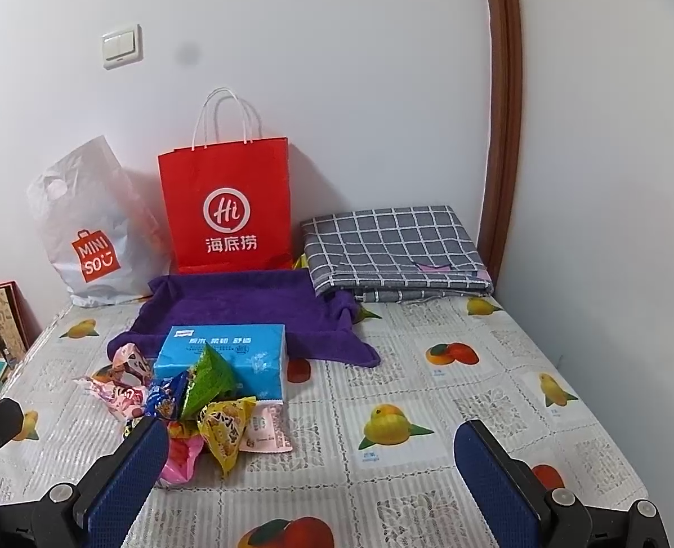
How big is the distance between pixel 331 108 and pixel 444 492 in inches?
26.26

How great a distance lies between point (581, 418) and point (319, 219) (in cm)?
60.9

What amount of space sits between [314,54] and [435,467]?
0.708 m

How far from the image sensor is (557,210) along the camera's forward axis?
23.14 inches

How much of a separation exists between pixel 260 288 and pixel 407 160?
412mm

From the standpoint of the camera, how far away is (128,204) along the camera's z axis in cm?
54.4

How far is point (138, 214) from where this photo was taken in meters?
0.574

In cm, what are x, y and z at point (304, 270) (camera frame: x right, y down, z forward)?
(-5.9, -0.7, 64.0)

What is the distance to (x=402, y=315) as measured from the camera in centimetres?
57.4

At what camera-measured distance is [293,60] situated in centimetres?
58.9

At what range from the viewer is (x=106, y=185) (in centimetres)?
49.6

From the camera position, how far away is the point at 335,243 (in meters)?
0.681

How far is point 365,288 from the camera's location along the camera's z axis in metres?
0.589

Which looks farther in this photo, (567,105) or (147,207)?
(147,207)

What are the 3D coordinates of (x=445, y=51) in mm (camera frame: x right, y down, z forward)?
(238, -487, 613)

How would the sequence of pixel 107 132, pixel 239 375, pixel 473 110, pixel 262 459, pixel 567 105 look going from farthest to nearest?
pixel 473 110, pixel 107 132, pixel 567 105, pixel 239 375, pixel 262 459

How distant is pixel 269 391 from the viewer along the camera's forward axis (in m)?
0.379

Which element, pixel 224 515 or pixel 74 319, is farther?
pixel 74 319

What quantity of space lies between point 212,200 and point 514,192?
0.644 m

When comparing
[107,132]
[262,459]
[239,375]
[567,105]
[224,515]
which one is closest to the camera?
[224,515]

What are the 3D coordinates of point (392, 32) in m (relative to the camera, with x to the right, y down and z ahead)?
(0.121, -0.504, 0.585)

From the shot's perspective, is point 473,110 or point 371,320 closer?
point 371,320

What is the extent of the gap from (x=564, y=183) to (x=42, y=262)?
3.958ft
